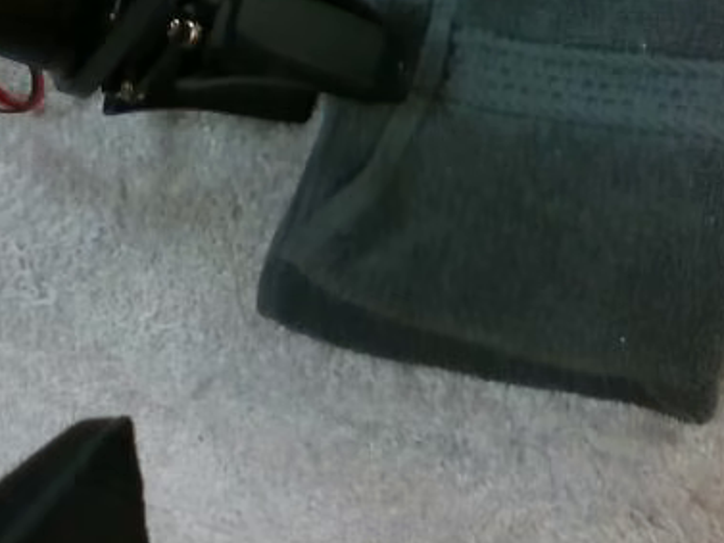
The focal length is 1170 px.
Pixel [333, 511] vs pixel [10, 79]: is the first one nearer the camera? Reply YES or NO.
YES

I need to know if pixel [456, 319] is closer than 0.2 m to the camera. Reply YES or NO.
NO

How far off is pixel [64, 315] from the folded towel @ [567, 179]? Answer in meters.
0.20 m

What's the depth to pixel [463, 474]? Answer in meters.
0.38 m

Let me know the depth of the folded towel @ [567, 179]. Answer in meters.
0.37 m

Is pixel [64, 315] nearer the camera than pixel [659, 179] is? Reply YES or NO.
NO

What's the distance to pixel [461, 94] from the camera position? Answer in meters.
0.39 m

